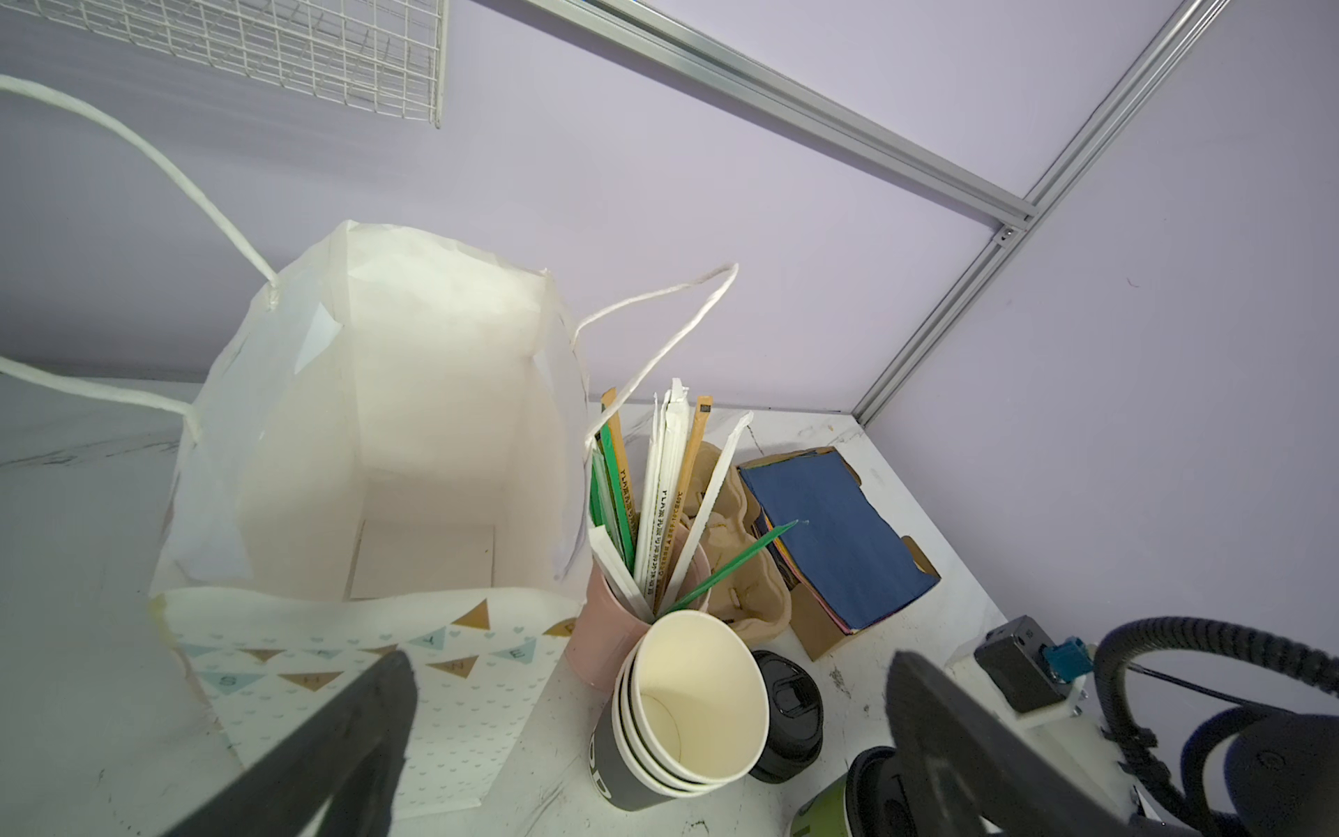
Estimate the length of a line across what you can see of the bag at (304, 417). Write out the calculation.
True size ≈ 22.3 cm
Opposite edges: (223, 732), (355, 223)
Size in the image = √((355 - 223)² + (732 - 223)²) = 526 px
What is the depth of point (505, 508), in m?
0.422
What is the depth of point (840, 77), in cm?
48.2
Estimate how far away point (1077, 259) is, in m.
0.664
